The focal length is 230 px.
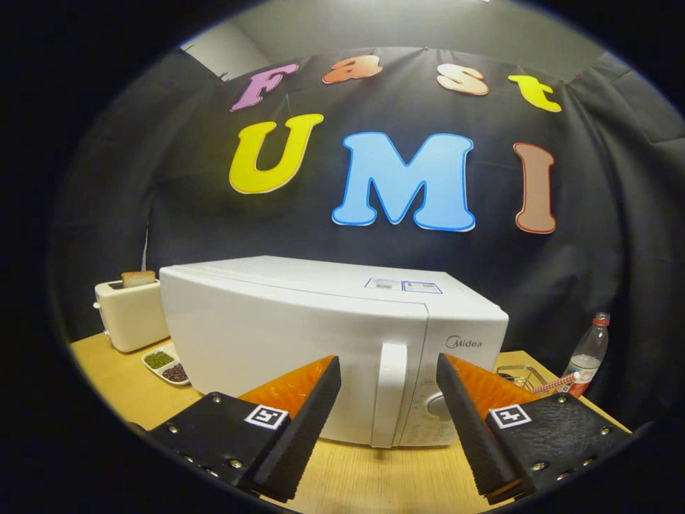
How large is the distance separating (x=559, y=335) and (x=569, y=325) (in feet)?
0.149

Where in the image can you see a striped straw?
(556, 385)

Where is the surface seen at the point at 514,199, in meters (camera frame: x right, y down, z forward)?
(0.409, -0.172, 0.444)

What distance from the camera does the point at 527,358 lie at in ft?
1.307

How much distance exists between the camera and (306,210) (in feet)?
1.912

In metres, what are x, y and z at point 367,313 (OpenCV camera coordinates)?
(0.018, 0.048, 0.166)

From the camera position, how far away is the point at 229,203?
2.122ft

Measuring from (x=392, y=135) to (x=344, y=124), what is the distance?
0.488 ft

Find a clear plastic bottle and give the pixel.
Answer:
[588, 355]

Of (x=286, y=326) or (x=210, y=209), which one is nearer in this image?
(x=286, y=326)

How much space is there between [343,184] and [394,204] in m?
0.142

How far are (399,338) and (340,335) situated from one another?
0.045m

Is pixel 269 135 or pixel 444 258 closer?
pixel 444 258

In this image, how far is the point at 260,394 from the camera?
0.318 ft

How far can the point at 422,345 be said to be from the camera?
0.512ft

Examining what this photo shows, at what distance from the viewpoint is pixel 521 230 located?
17.50 inches

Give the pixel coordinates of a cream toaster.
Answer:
(132, 312)

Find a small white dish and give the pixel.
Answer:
[168, 365]

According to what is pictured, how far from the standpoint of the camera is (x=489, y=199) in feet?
1.511

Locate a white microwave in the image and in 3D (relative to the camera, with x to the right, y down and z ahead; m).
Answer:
(300,335), at (-0.037, 0.072, 0.180)

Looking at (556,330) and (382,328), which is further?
(556,330)

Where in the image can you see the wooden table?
(364, 479)

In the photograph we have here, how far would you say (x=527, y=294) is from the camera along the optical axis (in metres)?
0.443
